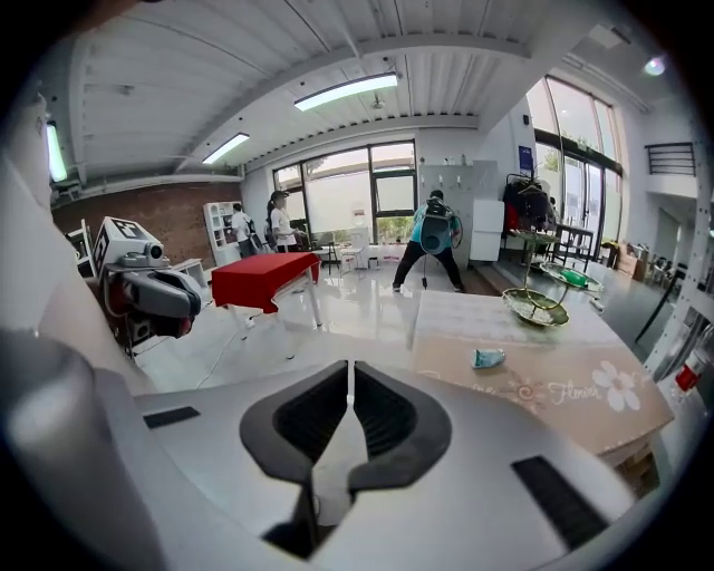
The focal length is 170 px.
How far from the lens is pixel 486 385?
0.258m

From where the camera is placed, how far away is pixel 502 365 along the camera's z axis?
0.951 ft

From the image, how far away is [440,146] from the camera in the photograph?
2.374 m

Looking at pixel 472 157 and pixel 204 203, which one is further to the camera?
pixel 204 203

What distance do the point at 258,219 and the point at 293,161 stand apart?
179.8 centimetres

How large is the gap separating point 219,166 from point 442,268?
18.517ft

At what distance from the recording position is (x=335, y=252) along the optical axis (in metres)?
3.355

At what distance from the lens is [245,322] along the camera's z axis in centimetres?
182.2

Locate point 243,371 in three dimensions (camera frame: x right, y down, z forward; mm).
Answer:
(-936, 772, 1175)

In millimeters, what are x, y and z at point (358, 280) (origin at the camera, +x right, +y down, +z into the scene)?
(71, -6, 2899)

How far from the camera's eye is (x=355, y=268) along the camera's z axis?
3.464m

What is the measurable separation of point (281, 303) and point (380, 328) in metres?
1.481

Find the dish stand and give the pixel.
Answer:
(537, 308)

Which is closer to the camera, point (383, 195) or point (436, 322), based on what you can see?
point (436, 322)

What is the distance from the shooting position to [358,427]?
2.638 ft

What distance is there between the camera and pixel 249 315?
2030 millimetres

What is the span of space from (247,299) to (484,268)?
3.242 metres

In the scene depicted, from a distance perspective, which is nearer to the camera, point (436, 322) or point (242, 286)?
point (436, 322)
